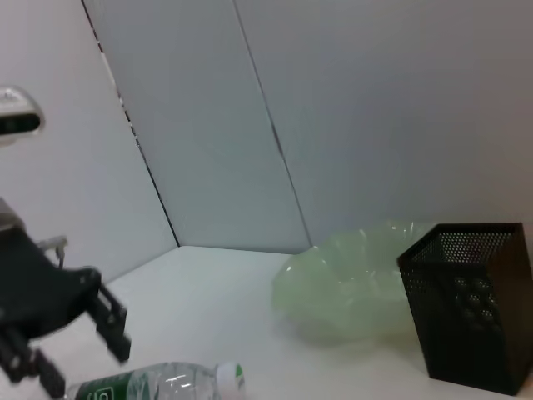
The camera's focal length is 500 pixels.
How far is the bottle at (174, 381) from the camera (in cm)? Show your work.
True span ≈ 14.6 cm
Endpoints: (90, 381), (243, 381)
Span in pixels = 243 - 90 = 153 px
Distance = focal length × true span / span in pixels = 500 × 14.6 / 153 = 47.7 cm
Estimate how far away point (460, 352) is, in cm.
39.0
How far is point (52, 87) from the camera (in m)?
0.925
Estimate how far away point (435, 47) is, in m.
0.516
